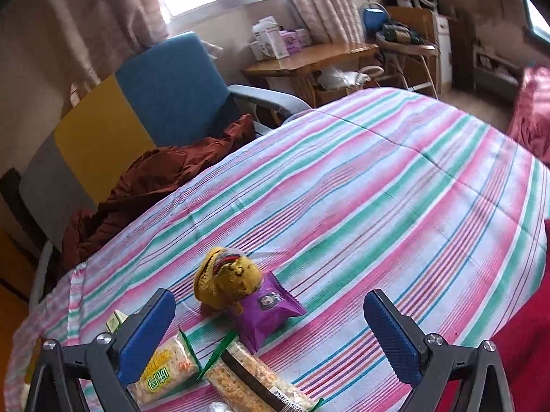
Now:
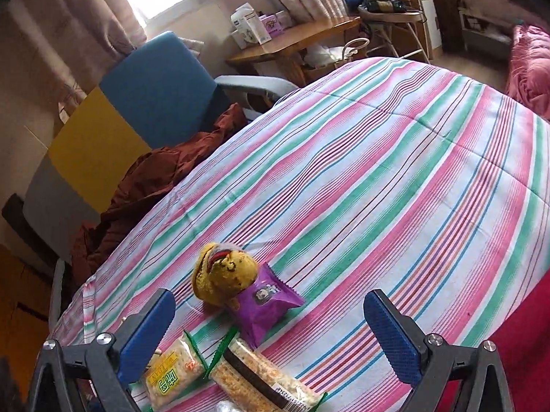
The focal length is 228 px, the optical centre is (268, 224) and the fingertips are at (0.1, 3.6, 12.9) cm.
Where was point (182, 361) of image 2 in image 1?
[176, 360]
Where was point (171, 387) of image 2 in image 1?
[161, 385]
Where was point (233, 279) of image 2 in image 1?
[239, 283]
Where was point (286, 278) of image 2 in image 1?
[289, 288]
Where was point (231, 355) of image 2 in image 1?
[229, 357]
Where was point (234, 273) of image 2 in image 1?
[241, 278]
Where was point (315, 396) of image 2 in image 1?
[310, 401]
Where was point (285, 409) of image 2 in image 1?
out of view
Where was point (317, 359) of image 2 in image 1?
[313, 367]
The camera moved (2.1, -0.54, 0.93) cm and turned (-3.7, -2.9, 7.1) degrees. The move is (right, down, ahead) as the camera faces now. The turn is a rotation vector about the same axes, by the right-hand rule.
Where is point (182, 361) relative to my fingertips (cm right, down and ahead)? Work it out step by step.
Match in image 1: (176, 360)
Lens distortion: too large to triangulate
Depth ≈ 18.6 cm
Right of the camera ≈ -8.7 cm
Down from the camera ≈ 13.9 cm
Offset = (right, down, depth) - fingertips = (-8.7, 13.9, 18.6) - (0.1, 3.6, 12.9) = (-8.8, 10.3, 5.7) cm
Between the fingers? no
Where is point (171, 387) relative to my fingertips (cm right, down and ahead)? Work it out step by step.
Match in image 1: (161, 385)
Lens distortion: too large to triangulate
Depth ≈ 16.9 cm
Right of the camera ≈ -9.8 cm
Down from the camera ≈ 16.5 cm
Offset = (right, down, depth) - fingertips = (-9.8, 16.5, 16.9) - (0.1, 3.6, 12.9) = (-9.9, 12.9, 4.0) cm
Between the fingers? no
